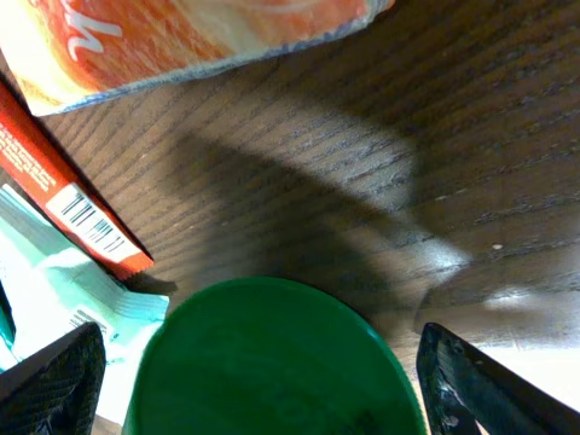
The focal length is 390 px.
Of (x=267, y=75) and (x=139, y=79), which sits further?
(x=267, y=75)

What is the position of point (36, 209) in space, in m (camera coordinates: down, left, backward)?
(-0.003, 0.097, -0.142)

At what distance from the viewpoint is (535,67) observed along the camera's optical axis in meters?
0.07

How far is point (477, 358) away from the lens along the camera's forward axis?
77 mm

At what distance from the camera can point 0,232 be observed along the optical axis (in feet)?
0.45

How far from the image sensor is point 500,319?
92mm

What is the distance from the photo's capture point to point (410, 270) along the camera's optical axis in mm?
95

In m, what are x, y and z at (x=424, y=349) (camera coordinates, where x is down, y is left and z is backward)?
(0.030, -0.030, -0.090)

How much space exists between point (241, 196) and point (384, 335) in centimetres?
5.4

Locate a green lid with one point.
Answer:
(273, 364)

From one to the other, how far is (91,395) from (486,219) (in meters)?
0.09

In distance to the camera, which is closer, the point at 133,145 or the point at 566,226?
the point at 566,226

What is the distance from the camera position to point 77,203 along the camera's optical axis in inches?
5.09

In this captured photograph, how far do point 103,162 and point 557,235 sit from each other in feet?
0.40

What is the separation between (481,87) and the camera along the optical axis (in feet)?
0.23

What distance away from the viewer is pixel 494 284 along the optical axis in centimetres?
8.8

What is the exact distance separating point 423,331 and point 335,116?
0.05 meters
